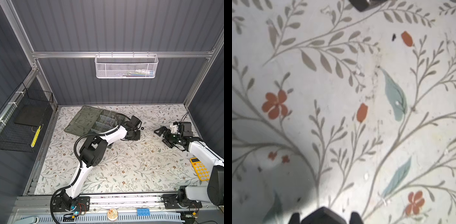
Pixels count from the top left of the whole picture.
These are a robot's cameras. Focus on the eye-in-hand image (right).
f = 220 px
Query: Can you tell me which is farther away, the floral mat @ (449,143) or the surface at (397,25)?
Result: The floral mat @ (449,143) is farther.
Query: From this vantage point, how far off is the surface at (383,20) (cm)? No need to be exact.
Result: About 12 cm.
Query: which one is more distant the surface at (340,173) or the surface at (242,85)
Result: It's the surface at (340,173).
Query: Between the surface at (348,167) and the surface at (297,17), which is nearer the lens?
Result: The surface at (297,17).
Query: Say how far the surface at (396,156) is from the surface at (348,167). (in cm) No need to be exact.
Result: It comes to 3 cm.
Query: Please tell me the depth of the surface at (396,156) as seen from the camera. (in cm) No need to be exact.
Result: The depth is 14 cm.
